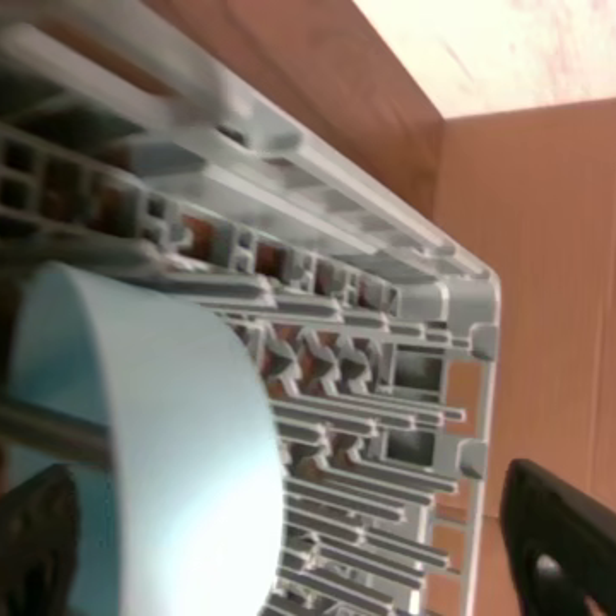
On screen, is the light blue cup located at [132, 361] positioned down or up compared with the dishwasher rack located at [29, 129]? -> Down
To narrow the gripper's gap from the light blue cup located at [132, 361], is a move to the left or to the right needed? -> Left
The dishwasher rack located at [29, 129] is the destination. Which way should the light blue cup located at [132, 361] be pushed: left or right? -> Left
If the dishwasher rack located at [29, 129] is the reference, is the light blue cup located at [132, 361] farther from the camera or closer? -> Closer
